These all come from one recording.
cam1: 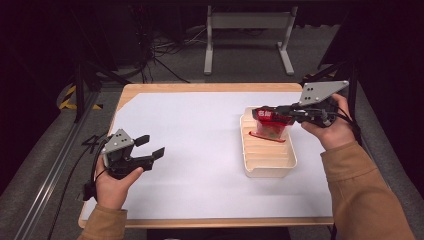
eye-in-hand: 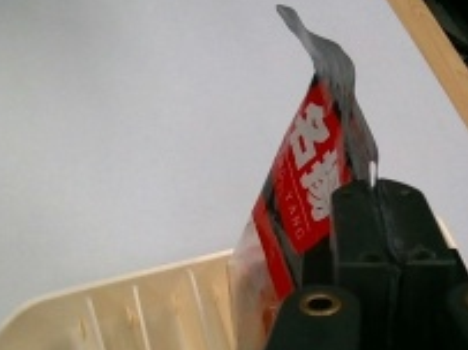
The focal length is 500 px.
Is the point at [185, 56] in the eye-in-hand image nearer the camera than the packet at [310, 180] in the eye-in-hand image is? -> No.
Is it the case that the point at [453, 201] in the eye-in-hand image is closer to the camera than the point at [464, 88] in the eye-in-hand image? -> Yes.
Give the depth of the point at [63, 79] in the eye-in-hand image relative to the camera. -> About 39.2 cm.
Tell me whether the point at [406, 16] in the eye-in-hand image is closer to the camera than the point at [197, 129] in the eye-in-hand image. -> No.
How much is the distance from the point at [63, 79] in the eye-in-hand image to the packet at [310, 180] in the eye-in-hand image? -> approx 29.6 cm
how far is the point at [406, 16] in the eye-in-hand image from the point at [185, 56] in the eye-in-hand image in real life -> The distance is about 27.1 cm.
